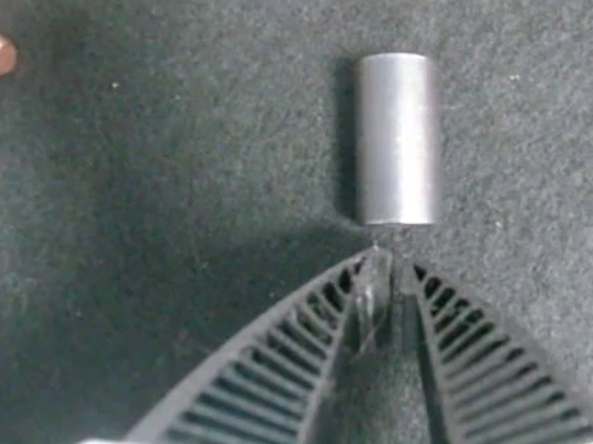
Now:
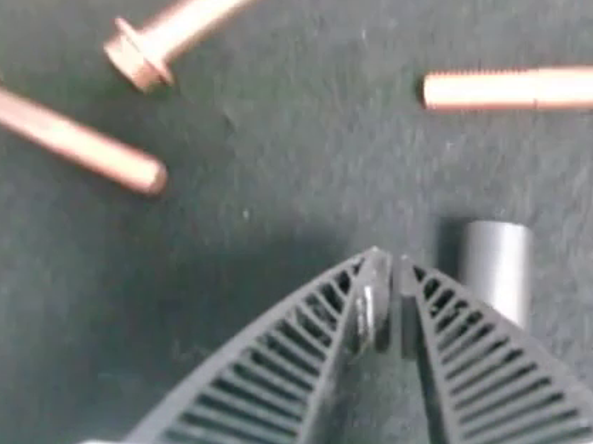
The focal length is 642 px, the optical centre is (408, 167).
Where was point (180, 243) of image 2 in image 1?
[46, 127]
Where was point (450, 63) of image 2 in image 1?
out of view
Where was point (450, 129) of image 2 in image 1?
out of view
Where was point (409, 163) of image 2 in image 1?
[292, 2]
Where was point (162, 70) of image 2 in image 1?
out of view
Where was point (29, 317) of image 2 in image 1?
out of view
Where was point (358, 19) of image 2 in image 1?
out of view
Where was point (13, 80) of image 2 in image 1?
out of view
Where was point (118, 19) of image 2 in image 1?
out of view
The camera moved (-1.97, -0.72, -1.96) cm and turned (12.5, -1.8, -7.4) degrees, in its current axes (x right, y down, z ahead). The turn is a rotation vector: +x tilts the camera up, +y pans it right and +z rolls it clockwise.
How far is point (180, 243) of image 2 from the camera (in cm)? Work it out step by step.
In image 1: (46, 127)
Lens distortion: small
With the camera's turn undone = (46, 127) rotated by (-12.5, 1.8, 7.4) degrees = (70, 222)
Shift in x = 70 - 180 = -110 px
Pixels from centre = 70 - 408 = -338 px
Depth = (focal length × move right - pixels from centre × move ahead) / shift = (642 × (-1.97) - (-338) × (-1.96)) / (-110) = (-1264.74 - 662.48) / (-110) = -1927.22 / (-110) = 17.5 cm
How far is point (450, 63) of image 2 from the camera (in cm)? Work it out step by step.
In image 1: out of view, so can't triangulate
Depth ≈ 18.8 cm
